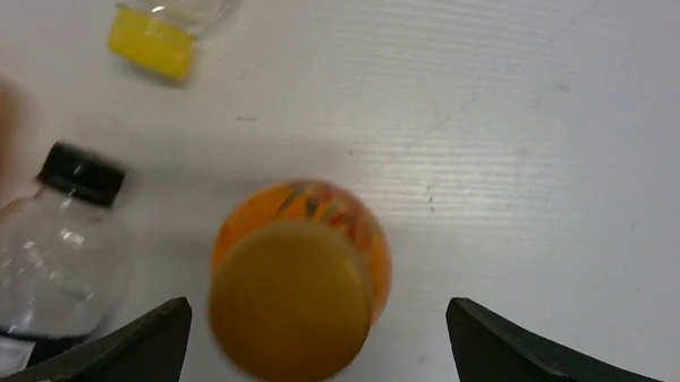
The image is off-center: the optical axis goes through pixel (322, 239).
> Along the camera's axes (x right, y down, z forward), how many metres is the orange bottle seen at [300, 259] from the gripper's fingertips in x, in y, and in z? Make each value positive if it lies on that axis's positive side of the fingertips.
(-0.003, -0.019, -0.049)
